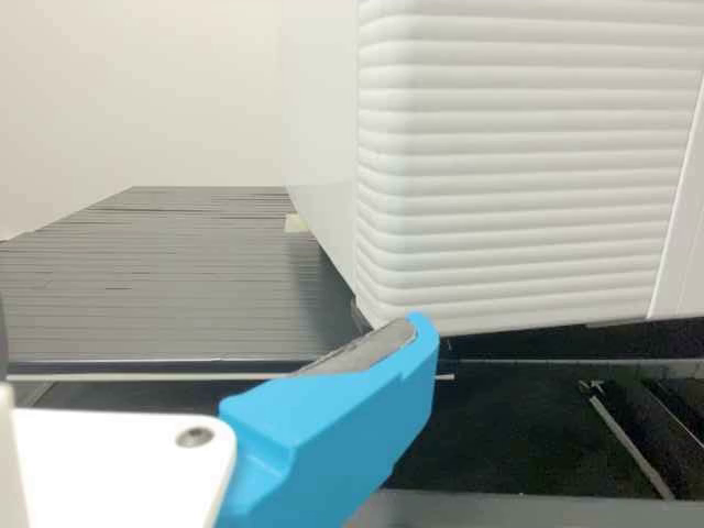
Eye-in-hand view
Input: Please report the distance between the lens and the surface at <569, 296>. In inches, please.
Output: 8.6
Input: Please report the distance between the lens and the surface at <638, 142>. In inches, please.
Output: 7.8
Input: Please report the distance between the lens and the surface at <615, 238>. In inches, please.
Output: 8.4
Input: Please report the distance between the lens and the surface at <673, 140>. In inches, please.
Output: 7.8
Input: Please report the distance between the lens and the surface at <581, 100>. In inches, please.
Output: 7.6
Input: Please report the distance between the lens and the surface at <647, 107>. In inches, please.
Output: 7.6
